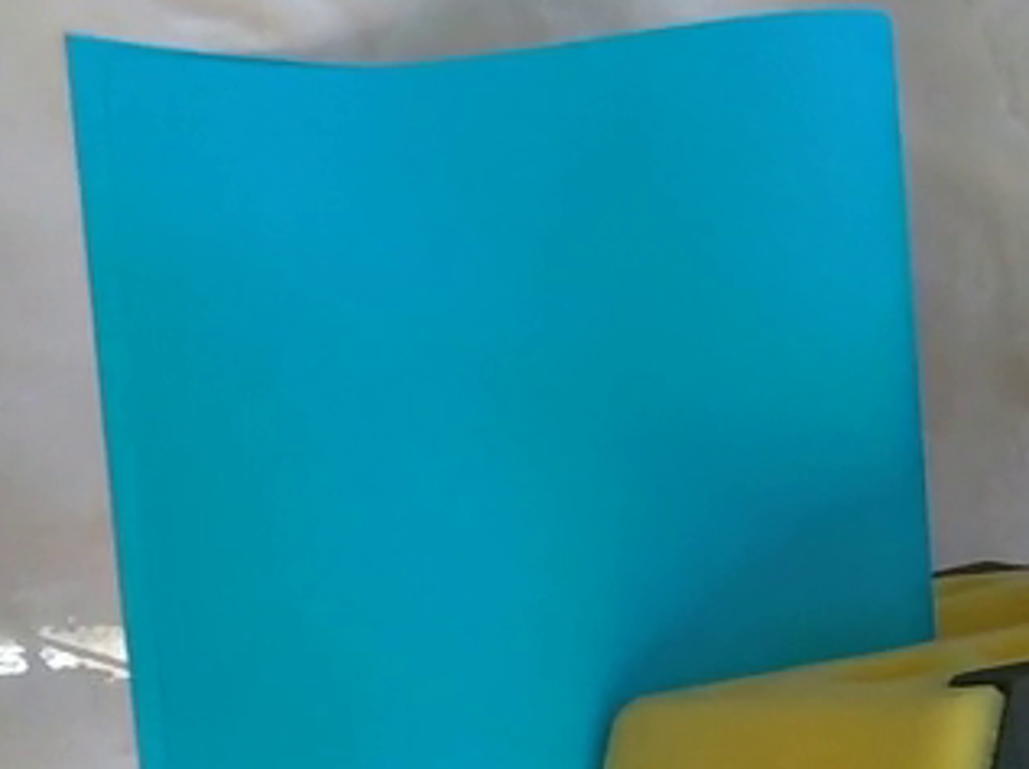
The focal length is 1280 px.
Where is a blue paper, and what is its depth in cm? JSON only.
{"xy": [508, 361], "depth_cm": 12.6}
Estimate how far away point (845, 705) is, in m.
0.104
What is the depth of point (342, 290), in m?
0.124
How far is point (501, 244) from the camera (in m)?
0.126
